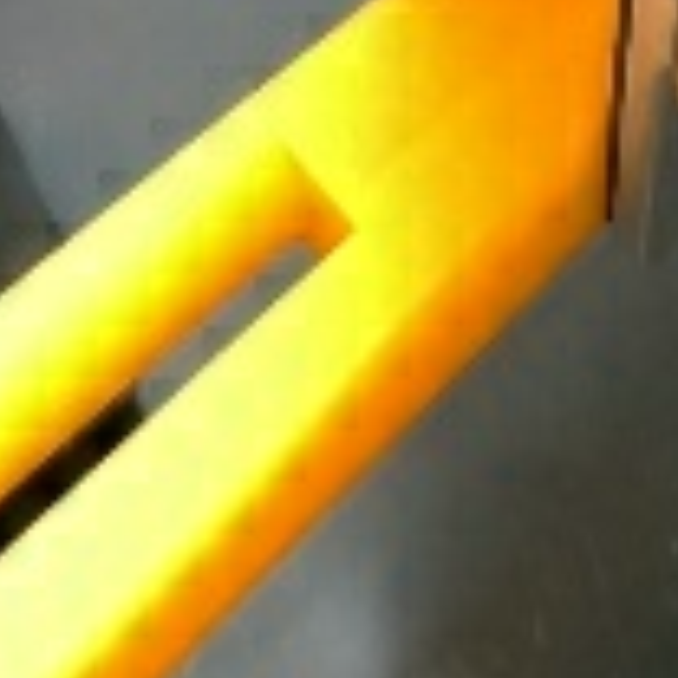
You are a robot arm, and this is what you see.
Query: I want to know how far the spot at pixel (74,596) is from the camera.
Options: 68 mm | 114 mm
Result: 114 mm
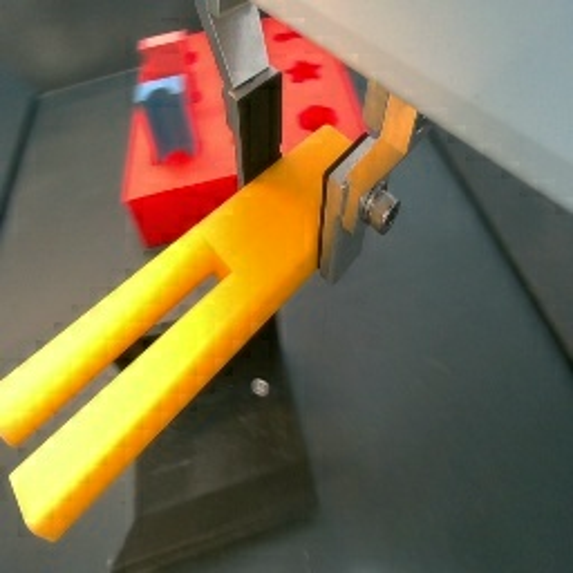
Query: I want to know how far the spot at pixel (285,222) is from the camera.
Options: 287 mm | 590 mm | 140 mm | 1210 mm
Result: 140 mm
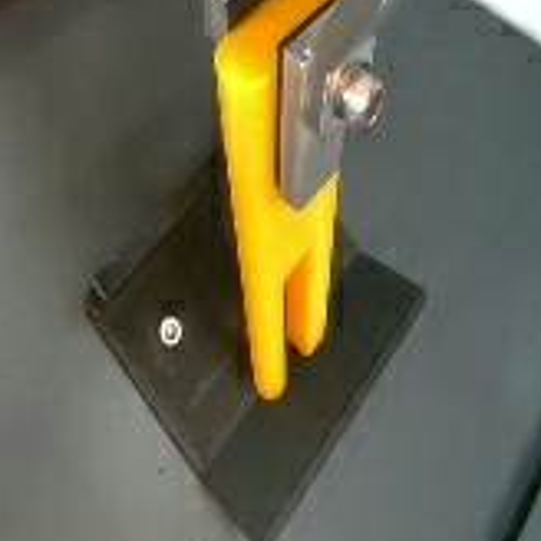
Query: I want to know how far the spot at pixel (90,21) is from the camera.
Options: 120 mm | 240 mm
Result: 240 mm
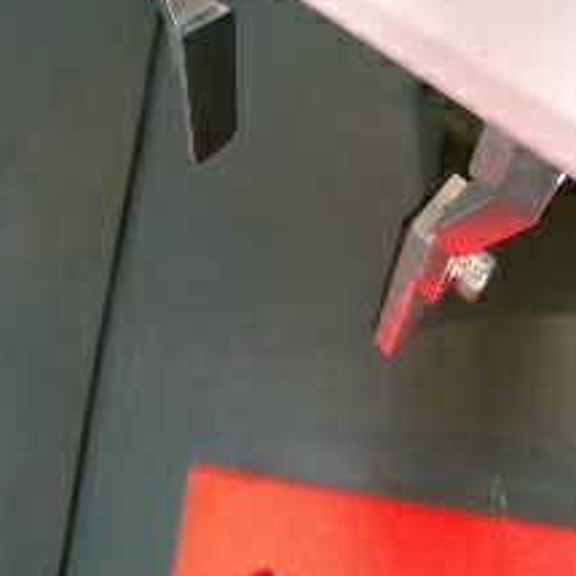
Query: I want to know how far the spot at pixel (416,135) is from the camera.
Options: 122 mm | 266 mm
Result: 266 mm
